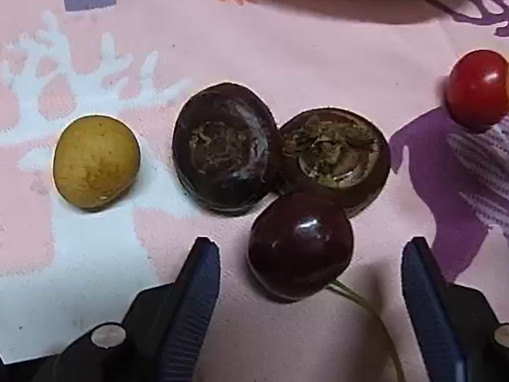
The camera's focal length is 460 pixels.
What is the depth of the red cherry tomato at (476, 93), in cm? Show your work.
Real size: about 3.3 cm
Edge pixels: (476, 50), (477, 131)
Apparent size = sqrt((477 - 476)^2 + (131 - 50)^2) = 81 px
Distance from the camera = focal length * real size / apparent size = 460 * 3.3 / 81 = 18.7 cm
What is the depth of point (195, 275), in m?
0.097
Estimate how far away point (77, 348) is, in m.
0.068
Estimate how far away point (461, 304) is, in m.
0.086
